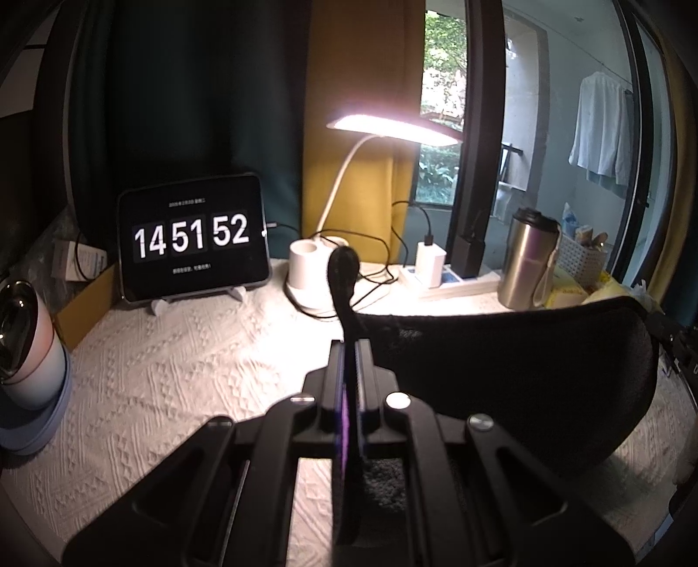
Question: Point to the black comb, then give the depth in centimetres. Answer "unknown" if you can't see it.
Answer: unknown

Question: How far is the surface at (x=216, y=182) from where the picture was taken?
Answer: 36.8 centimeters

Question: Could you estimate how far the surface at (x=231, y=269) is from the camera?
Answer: 38.2 centimeters

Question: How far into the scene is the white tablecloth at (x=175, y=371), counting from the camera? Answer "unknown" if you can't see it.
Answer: 24.6 centimeters

